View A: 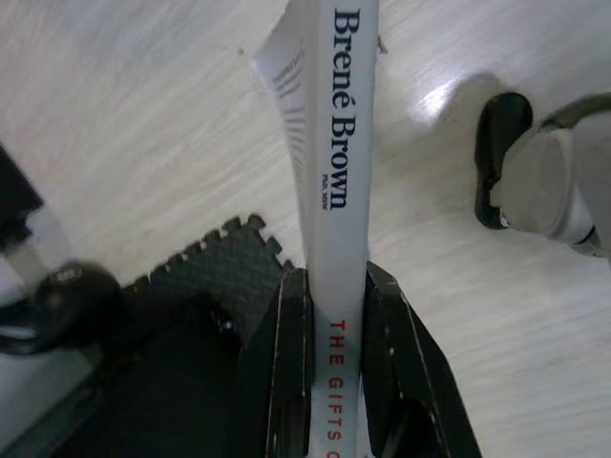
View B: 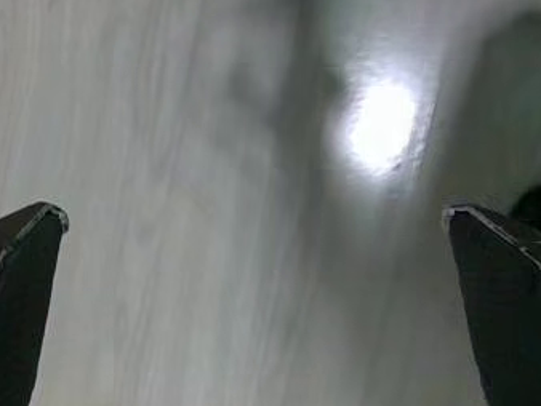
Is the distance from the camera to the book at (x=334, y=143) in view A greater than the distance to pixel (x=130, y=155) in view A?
No.
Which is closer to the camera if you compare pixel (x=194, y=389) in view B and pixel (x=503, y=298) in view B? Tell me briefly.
Pixel (x=503, y=298) in view B, it seems.
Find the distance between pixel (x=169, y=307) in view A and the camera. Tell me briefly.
Roughly 803mm from the viewpoint.
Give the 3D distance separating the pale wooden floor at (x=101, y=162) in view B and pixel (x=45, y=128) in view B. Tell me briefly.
Just about 55mm.
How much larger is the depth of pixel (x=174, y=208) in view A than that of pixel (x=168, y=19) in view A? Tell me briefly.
It's 121mm deeper.
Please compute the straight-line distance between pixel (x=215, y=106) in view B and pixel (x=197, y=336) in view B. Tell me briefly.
I'd say 193mm.
